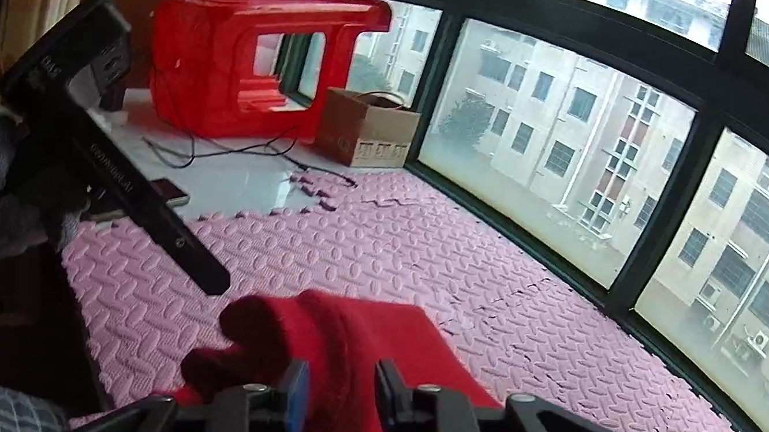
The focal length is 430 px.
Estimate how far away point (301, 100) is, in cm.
130.6
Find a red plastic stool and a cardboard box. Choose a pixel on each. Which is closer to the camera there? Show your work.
Red plastic stool: at (205, 85), depth: about 74.6 cm
Cardboard box: at (362, 130), depth: about 85.9 cm
Compare the depths: 74.6 < 85.9
Closer: red plastic stool
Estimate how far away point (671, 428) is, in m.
0.408
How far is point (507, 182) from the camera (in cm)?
84.0
